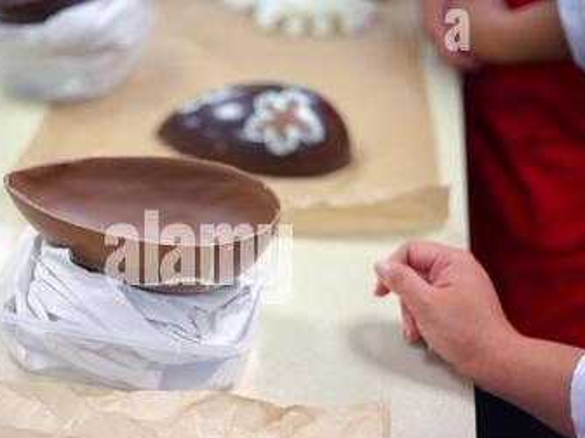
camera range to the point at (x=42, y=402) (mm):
965
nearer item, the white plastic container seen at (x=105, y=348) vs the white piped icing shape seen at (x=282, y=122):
white plastic container
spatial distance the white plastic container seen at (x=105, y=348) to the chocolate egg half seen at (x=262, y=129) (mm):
329
